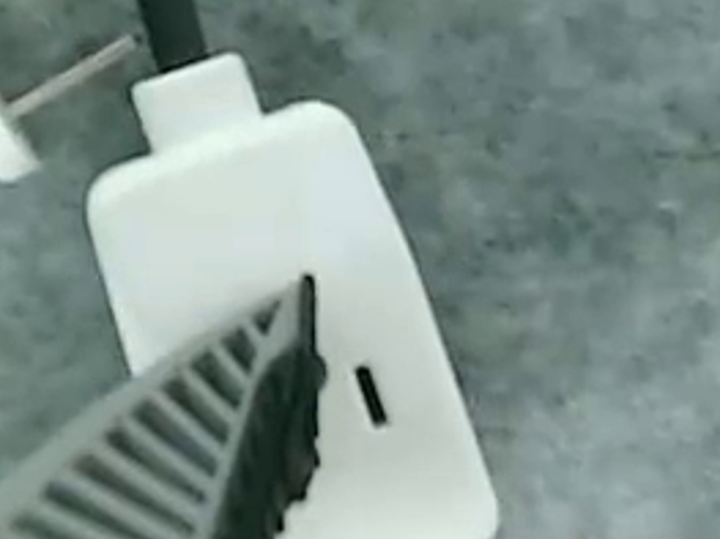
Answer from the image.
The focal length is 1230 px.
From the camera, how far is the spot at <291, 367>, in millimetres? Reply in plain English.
The camera sees the spot at <291, 367> at a depth of 115 mm.

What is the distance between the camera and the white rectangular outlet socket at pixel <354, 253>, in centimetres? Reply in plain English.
The camera is separated from the white rectangular outlet socket at pixel <354, 253> by 12.5 cm.

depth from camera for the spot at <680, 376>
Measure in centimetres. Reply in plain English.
The camera sees the spot at <680, 376> at a depth of 15.3 cm.

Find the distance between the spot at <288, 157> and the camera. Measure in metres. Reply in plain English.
The distance between the lens and the spot at <288, 157> is 0.124 m.

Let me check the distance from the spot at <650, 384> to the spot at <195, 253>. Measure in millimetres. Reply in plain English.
The actual distance between the spot at <650, 384> and the spot at <195, 253> is close to 62 mm.

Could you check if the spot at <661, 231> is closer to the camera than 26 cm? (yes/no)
Yes

